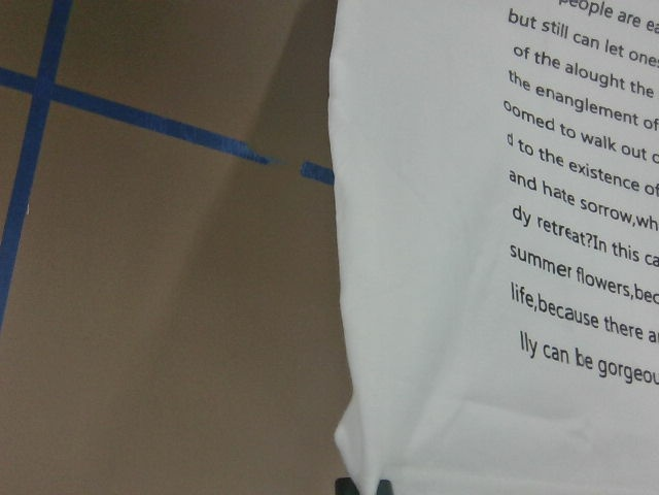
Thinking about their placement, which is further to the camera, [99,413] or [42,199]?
[99,413]

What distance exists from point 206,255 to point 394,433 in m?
0.184

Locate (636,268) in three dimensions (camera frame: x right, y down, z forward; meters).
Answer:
(0.140, 0.008, 0.217)

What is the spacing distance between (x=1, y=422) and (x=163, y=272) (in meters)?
0.139

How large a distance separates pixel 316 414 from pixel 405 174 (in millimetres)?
206

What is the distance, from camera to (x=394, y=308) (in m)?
0.188

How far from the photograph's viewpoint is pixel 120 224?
0.993 feet

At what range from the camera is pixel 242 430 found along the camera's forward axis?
332 millimetres

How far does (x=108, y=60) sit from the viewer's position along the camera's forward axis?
0.926ft

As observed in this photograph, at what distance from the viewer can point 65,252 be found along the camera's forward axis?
29.8 cm

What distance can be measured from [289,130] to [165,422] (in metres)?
0.210

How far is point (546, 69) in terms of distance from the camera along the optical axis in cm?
22.9

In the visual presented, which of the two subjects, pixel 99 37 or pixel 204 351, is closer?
pixel 99 37

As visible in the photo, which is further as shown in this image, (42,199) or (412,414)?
(42,199)

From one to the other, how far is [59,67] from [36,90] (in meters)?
0.019

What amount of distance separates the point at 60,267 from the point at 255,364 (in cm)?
13.8

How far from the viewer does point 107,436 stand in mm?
317

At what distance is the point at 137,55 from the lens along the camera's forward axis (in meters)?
0.284

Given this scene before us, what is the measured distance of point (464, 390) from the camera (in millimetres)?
197

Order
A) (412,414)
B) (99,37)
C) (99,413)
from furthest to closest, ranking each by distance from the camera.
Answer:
(99,413) > (99,37) > (412,414)

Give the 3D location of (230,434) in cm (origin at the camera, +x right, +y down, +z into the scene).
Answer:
(-6.9, 12.7, 33.1)

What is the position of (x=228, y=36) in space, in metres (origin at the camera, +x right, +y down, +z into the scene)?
(-0.062, -0.129, 0.290)

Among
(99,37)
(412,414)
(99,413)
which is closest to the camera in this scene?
(412,414)
